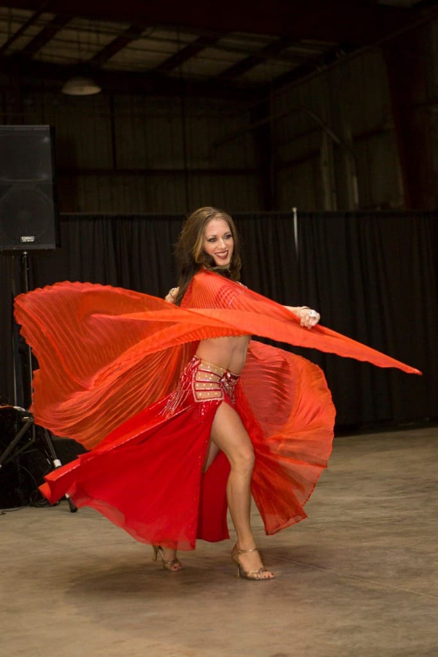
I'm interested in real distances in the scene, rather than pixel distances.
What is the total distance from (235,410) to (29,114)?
422 inches

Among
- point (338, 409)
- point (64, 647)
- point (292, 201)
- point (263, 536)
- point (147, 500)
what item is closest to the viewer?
point (64, 647)

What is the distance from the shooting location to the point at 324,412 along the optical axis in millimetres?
3438

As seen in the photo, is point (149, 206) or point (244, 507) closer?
point (244, 507)

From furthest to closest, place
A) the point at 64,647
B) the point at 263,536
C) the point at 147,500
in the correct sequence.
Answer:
the point at 263,536
the point at 147,500
the point at 64,647

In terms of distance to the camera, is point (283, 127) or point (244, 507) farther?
point (283, 127)

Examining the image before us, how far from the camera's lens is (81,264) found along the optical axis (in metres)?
7.37

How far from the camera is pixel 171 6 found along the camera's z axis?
908cm

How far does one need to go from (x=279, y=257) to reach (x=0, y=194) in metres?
3.40

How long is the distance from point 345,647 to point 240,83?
40.2 feet

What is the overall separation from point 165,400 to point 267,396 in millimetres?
474

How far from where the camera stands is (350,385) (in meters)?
8.12

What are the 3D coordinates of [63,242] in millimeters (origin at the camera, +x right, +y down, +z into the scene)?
(-1233, -683, 7301)

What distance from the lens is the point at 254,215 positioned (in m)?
7.99

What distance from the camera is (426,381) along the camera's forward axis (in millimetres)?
8406

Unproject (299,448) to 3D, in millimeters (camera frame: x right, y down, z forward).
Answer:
(293, 435, 3340)

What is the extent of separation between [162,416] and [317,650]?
1.07 meters

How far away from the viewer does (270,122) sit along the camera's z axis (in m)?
13.8

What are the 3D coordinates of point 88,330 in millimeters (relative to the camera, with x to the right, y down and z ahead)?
(-480, 8, 3398)

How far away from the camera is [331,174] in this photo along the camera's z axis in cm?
1212

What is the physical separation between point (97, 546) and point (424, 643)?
1908 millimetres

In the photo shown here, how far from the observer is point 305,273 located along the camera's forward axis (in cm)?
809

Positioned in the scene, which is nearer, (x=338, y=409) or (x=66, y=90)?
(x=338, y=409)
